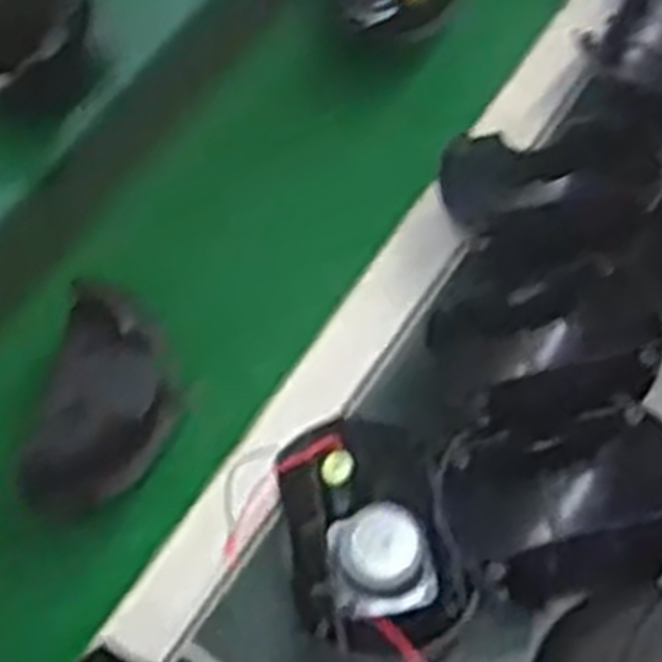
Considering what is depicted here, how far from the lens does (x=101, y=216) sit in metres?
0.911

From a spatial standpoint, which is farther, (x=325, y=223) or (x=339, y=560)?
(x=325, y=223)

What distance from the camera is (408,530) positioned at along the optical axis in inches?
28.19

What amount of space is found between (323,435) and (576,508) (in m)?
0.151

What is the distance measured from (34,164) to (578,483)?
0.431m

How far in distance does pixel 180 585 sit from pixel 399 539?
0.400ft

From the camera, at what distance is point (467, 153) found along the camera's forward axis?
2.594ft

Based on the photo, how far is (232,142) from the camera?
3.008 feet

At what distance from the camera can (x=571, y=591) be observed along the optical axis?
0.708 m

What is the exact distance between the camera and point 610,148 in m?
0.811

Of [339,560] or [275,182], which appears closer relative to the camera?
[339,560]

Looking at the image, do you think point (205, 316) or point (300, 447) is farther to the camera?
point (205, 316)

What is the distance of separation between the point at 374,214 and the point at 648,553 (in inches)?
13.62

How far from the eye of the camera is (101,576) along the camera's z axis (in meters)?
0.883

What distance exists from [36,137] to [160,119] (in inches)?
3.44

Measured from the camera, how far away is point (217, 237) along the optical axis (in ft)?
3.022

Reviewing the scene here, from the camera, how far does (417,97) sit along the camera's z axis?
95.0cm

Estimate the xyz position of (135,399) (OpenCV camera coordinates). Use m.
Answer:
(-0.110, 0.037, 0.737)

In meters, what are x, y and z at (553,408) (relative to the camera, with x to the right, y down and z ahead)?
(0.118, 0.040, 0.698)

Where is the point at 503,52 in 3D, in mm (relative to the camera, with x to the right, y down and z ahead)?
(127, -204, 937)

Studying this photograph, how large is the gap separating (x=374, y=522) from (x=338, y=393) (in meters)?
0.100
